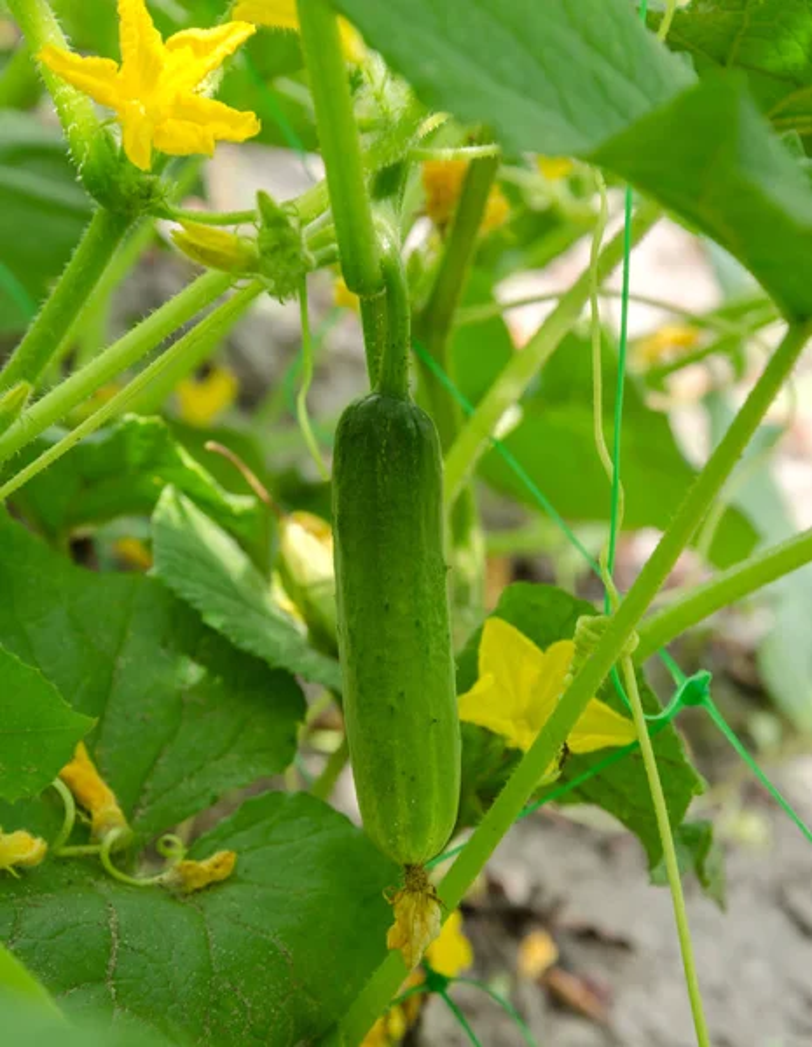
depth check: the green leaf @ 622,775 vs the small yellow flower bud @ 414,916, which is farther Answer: The green leaf
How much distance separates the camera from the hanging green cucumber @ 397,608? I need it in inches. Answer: Roughly 13.8 inches
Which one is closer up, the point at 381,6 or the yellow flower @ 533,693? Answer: The point at 381,6
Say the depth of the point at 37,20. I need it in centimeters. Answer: Roughly 38.0 centimeters
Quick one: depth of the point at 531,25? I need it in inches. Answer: Roughly 12.0 inches
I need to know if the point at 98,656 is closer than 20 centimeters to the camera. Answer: No
